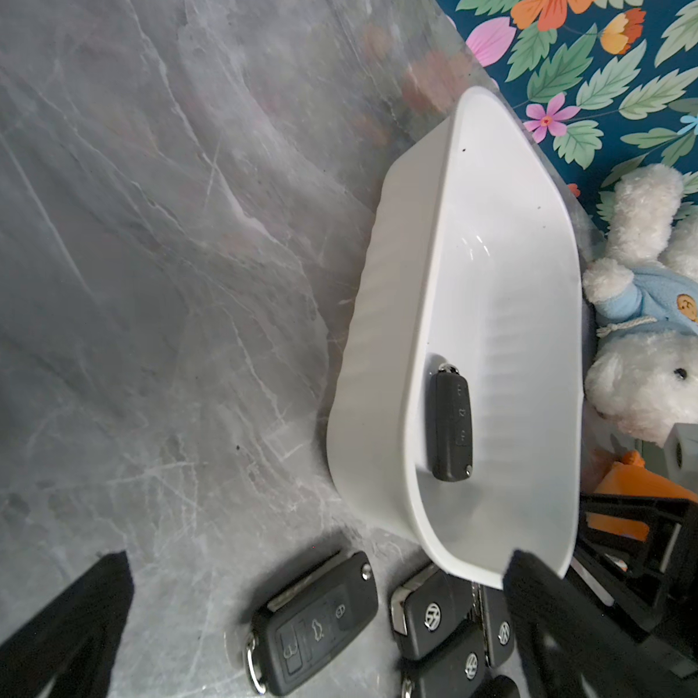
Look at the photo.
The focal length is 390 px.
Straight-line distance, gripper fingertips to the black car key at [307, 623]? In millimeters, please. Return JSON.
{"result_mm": 91}
